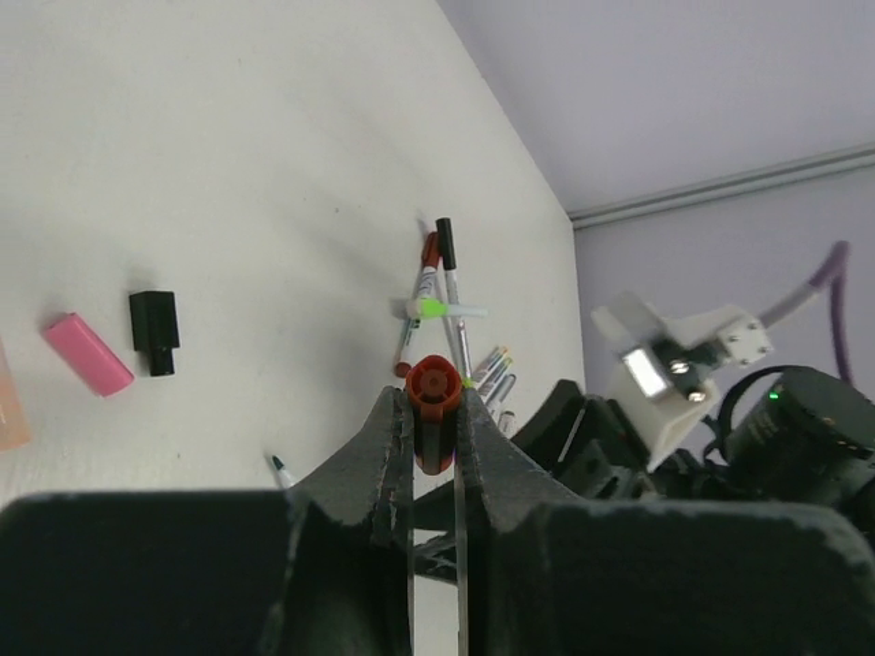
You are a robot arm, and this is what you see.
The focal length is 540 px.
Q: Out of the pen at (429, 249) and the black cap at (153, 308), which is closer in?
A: The black cap
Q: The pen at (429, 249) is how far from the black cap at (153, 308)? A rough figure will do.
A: ~25 cm
